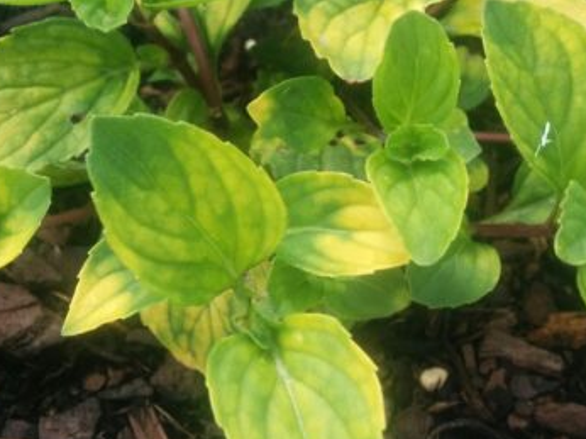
### Give the depth of the green leaf at [182, 205] relative to the camera.
A: 0.598 metres
B: 0.307 metres
B

### i need the depth for pixel [569, 156]
A: 0.351 metres
B: 0.573 metres
A

### i need the depth for the plant stem at [183, 16]
A: 0.380 metres
B: 0.187 metres
C: 0.267 metres
A

